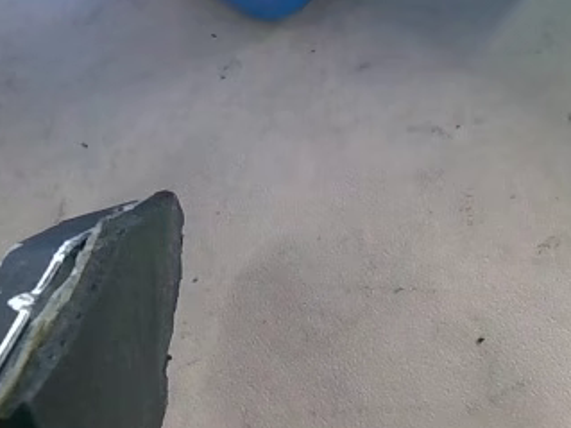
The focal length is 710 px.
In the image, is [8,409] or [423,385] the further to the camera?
[423,385]

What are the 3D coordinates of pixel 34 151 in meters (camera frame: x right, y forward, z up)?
(-0.051, 0.149, 0.013)

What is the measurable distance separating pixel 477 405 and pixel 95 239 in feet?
0.235

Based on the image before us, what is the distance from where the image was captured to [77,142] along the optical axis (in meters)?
0.149

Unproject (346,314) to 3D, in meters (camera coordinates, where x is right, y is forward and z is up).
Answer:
(0.011, 0.128, -0.018)

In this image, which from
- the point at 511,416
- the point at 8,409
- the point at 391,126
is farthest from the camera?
the point at 391,126

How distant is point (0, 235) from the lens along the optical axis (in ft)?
0.462

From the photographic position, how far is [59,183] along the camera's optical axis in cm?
14.5

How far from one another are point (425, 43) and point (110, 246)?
0.316 ft

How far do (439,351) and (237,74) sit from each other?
0.072m

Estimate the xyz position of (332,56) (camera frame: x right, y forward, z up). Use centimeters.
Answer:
(1.0, 15.2, 3.4)

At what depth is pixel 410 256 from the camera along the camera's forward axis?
0.131 m

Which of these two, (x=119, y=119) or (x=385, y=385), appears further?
(x=119, y=119)

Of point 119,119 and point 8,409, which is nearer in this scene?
point 8,409

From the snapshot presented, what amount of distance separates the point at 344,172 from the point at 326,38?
0.113ft

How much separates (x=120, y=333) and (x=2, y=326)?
0.013m

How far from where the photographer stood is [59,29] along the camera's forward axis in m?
0.163

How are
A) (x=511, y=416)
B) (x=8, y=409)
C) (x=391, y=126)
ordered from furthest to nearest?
1. (x=391, y=126)
2. (x=511, y=416)
3. (x=8, y=409)

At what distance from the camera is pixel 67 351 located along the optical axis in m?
0.067

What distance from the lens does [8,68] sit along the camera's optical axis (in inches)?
6.29

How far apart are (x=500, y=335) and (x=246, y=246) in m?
0.049

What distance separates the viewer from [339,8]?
0.519 feet

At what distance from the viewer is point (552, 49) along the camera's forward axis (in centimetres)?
14.7
